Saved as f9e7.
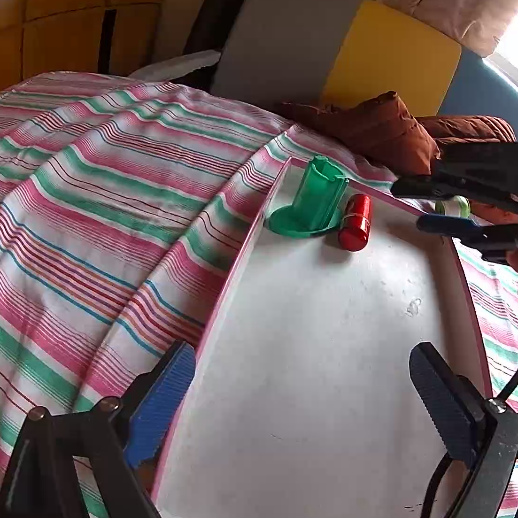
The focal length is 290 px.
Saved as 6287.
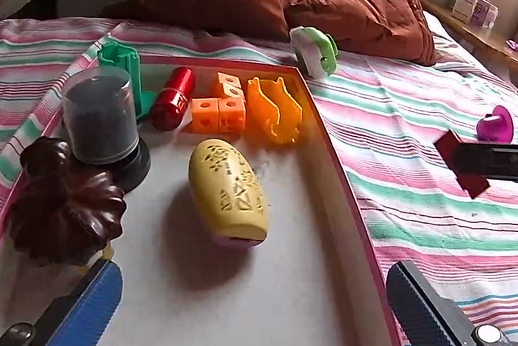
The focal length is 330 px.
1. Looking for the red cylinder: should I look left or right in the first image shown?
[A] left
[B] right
[B]
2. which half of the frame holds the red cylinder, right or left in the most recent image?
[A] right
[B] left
[B]
